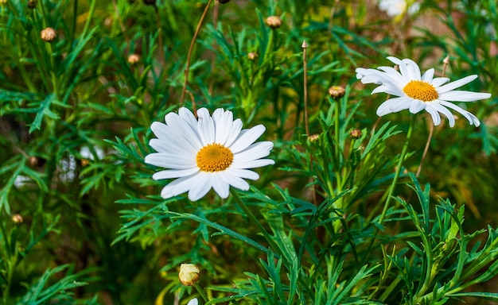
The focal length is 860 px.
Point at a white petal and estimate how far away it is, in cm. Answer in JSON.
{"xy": [463, 96], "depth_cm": 37.1}
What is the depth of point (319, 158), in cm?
41.3
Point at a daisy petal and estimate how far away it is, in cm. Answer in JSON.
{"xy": [247, 138], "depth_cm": 35.1}
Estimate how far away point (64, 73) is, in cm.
48.9
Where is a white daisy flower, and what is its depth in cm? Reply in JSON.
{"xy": [420, 90], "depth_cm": 36.5}
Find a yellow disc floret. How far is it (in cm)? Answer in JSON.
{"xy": [214, 158], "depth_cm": 34.0}
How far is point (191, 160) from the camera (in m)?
0.343
